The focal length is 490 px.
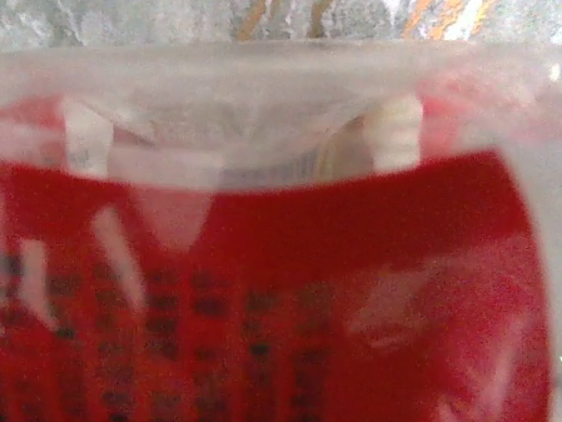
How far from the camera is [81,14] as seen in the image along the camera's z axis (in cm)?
7.4

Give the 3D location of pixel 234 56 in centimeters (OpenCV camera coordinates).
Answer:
(-0.8, -2.6, 8.2)

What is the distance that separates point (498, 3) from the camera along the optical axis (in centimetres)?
7.7

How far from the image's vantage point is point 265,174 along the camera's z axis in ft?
0.289

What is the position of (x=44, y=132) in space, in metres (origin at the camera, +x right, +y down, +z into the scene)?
(-0.044, -0.015, 0.086)

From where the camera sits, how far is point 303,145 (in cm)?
8.8

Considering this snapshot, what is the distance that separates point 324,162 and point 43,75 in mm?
52

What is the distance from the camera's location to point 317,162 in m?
0.089

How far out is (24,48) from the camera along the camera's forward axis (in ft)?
0.256

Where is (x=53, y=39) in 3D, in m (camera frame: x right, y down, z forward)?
(-0.037, -0.028, 0.076)

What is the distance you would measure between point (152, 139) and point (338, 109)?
0.034 m

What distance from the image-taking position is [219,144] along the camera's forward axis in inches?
3.42

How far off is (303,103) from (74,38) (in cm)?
4.0

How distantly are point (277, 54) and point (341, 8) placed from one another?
13 mm

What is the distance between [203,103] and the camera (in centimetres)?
8.4

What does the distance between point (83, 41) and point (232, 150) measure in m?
0.031

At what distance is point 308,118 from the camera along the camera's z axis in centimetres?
8.7
